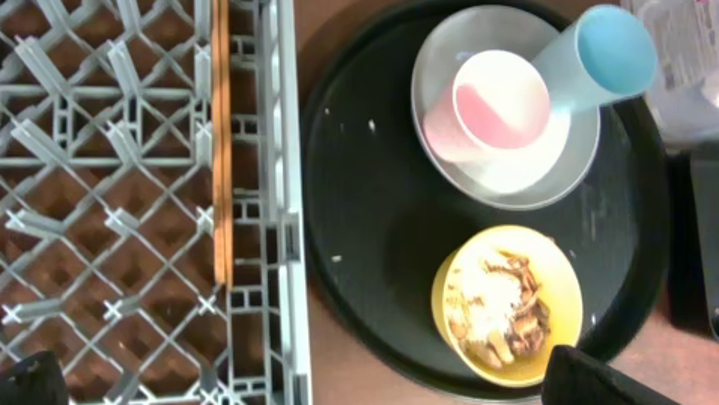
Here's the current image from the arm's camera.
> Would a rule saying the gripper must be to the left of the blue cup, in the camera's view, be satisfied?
yes
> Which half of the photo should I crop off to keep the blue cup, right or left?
left
